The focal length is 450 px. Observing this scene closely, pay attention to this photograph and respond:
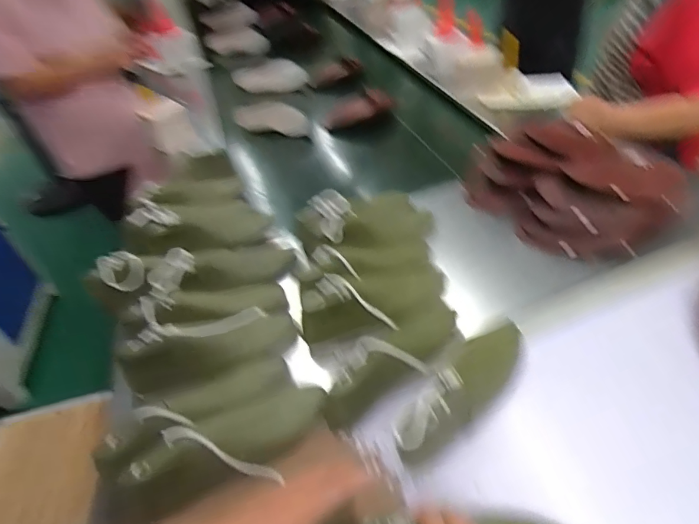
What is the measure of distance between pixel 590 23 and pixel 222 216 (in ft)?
4.980

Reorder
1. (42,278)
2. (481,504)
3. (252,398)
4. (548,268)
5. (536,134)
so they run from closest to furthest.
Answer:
(481,504), (252,398), (548,268), (536,134), (42,278)

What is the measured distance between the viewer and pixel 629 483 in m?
0.539

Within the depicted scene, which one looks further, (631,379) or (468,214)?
(468,214)

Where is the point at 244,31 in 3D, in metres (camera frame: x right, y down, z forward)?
(-0.450, -0.999, 2.028)

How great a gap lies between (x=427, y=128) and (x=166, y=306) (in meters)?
1.138

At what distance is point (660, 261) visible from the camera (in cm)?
70.8

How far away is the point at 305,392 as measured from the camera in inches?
25.96

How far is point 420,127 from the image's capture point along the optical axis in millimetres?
1581

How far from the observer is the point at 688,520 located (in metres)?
0.498

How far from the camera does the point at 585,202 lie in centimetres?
79.1

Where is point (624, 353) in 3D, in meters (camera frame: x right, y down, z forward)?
(0.387, 0.130, 0.603)

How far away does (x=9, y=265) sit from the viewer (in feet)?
6.202

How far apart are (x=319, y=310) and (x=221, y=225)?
47.3 cm

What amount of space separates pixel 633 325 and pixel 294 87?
1.383m

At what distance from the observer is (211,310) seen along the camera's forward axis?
0.758 meters

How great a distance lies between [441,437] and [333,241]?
39.1 cm

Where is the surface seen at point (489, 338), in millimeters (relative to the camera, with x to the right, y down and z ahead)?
(211, 115, 666)

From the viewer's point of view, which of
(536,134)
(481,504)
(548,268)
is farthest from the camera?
(536,134)

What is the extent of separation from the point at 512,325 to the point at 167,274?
569mm

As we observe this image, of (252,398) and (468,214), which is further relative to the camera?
(468,214)

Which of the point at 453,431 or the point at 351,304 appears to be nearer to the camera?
the point at 453,431

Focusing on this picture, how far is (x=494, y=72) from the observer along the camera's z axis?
1.288m
